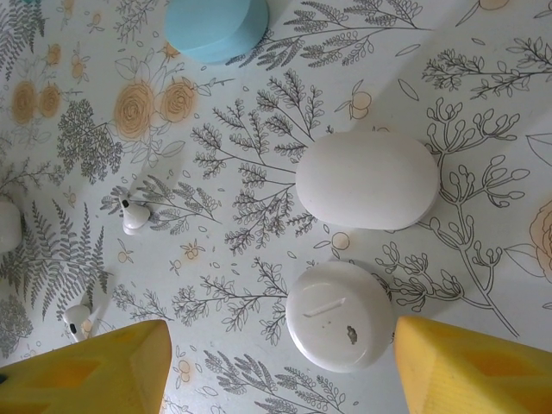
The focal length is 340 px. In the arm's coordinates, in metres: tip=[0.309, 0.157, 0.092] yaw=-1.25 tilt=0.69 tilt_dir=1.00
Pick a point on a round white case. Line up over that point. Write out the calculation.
Round white case: at (339, 315)
Where the gripper would land: (343, 298)
Offset right in the image ≈ -0.002 m
Offset up in the image ≈ -0.008 m
Image right, in the arm's axes = (cos(yaw), sin(yaw)) = (cos(-1.25), sin(-1.25)) = (0.315, -0.949)
Image up, in the arm's axes = (-sin(yaw), cos(yaw)) = (0.949, 0.315)
Move = offset right × image right + offset up × image up = -0.002 × (0.315, -0.949) + (-0.008) × (0.949, 0.315) = (-0.008, -0.001) m
Target = tip + move = (0.309, 0.157) + (-0.008, -0.001) = (0.301, 0.156) m
Distance to move = √((-0.008)² + (-0.001)²) = 0.008 m
Lined up before the move (within 0.02 m)? 0.008 < 0.02, so yes
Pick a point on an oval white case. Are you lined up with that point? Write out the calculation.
Oval white case: at (366, 178)
Where the gripper would land: (343, 298)
Offset right in the image ≈ 0.013 m
Offset up in the image ≈ 0.049 m
Image right, in the arm's axes = (cos(yaw), sin(yaw)) = (cos(-1.25), sin(-1.25)) = (0.315, -0.949)
Image up, in the arm's axes = (-sin(yaw), cos(yaw)) = (0.949, 0.315)
Move = offset right × image right + offset up × image up = 0.013 × (0.315, -0.949) + 0.049 × (0.949, 0.315) = (0.051, 0.003) m
Target = tip + move = (0.309, 0.157) + (0.051, 0.003) = (0.360, 0.160) m
Distance to move = √(0.051² + 0.003²) = 0.051 m
Lined up (within 0.02 m)? 0.051 ≥ 0.02, so no
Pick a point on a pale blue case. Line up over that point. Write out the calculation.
Pale blue case: at (216, 26)
Where the gripper would land: (343, 298)
Offset right in the image ≈ -0.060 m
Offset up in the image ≈ 0.136 m
Image right, in the arm's axes = (cos(yaw), sin(yaw)) = (cos(-1.25), sin(-1.25)) = (0.315, -0.949)
Image up, in the arm's axes = (-sin(yaw), cos(yaw)) = (0.949, 0.315)
Move = offset right × image right + offset up × image up = -0.060 × (0.315, -0.949) + 0.136 × (0.949, 0.315) = (0.110, 0.100) m
Target = tip + move = (0.309, 0.157) + (0.110, 0.100) = (0.419, 0.257) m
Distance to move = √(0.110² + 0.100²) = 0.149 m
Lined up before the move (within 0.02 m)? 0.149 ≥ 0.02, so no
